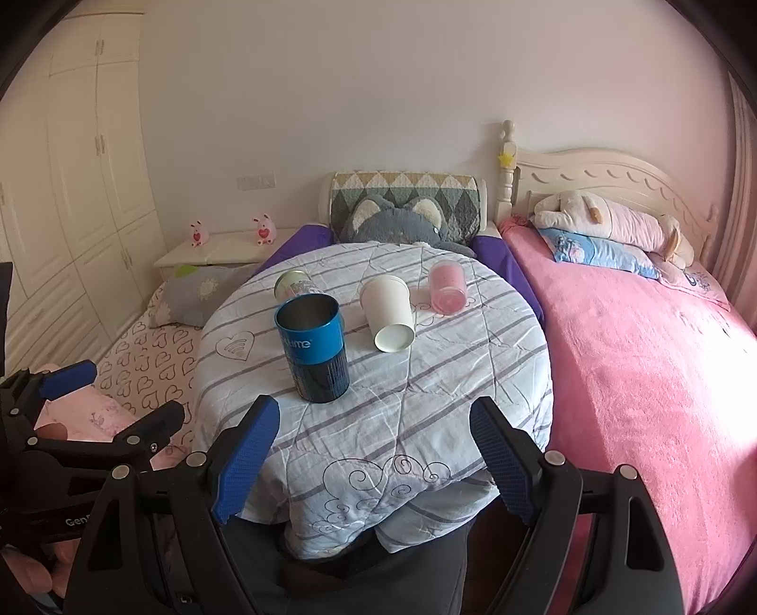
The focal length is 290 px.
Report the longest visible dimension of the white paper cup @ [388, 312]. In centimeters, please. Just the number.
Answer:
11.0
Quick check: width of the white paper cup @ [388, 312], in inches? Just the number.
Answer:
2.4
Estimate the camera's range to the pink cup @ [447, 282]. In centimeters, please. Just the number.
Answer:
42.8
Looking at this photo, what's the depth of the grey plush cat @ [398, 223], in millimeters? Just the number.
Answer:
1096
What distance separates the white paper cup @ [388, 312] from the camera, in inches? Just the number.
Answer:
14.7
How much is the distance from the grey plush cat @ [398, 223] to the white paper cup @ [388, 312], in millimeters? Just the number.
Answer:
821
